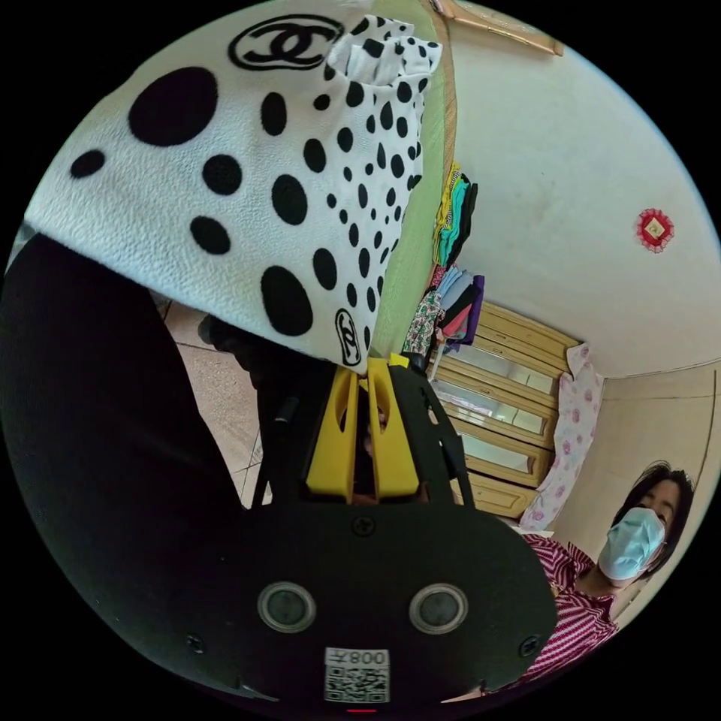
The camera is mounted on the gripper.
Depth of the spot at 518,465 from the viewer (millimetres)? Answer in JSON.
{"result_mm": 1681}
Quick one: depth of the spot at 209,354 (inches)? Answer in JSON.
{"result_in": 26.4}
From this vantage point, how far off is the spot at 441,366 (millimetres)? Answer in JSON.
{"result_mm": 2002}
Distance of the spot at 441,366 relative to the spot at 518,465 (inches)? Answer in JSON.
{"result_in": 53.1}
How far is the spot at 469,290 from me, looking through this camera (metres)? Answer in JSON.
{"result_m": 1.482}
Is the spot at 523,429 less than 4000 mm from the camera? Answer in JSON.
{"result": true}
